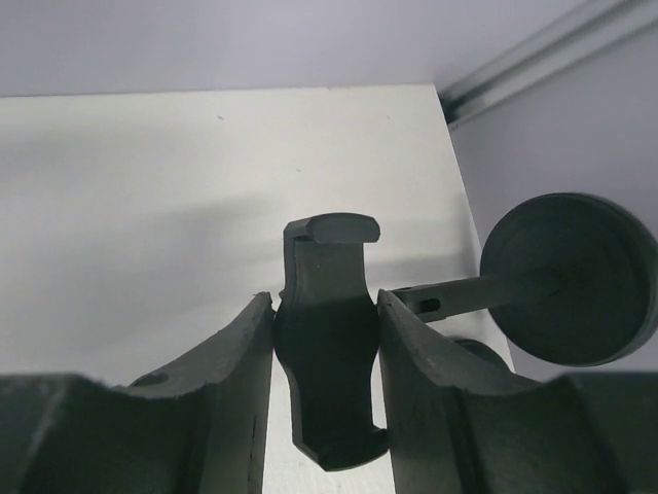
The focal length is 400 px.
Please report the distance between the lens and the spot at (407, 440). Give it in mm.
=> 96
Guess how far the spot at (168, 241) is from the lens. Give it in mm.
=> 201
If I drew a straight line from the spot at (168, 241) to the spot at (359, 22), how long would it be? Give it in mm.
=> 151
Judging from the image, how far is the spot at (273, 153) from the spot at (407, 440)? Give it in mm.
=> 183
Is distance camera to the spot at (369, 253) smaller than 200 millimeters? Reply YES or NO.
=> NO
The spot at (576, 78) vs the spot at (359, 22): is the first one nearer the camera? Reply YES or NO.
=> NO
From the camera's viewpoint, is the spot at (417, 150) closer in than the spot at (273, 153)? Reply YES or NO.
=> NO
Straight-line distance, the spot at (417, 150) to the spot at (369, 253)? Give it in mm.
=> 93
